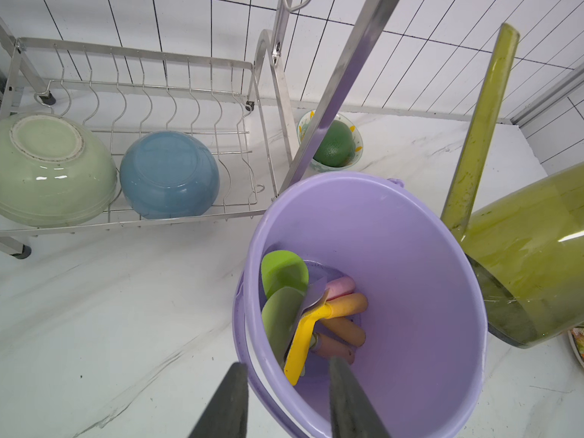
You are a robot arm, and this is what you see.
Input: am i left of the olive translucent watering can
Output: yes
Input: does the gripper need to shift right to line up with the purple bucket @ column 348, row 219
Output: yes
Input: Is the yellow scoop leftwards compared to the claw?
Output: no
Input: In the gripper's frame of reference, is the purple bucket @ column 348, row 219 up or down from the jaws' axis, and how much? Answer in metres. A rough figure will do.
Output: down: 0.03
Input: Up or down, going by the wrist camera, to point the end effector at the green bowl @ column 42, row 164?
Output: up
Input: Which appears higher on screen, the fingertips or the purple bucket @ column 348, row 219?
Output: the purple bucket @ column 348, row 219
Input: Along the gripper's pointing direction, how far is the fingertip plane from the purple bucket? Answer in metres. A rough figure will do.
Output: 0.18
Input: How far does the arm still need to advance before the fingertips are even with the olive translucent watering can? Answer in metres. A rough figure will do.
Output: 0.11
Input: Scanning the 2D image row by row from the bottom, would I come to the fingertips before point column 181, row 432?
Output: no
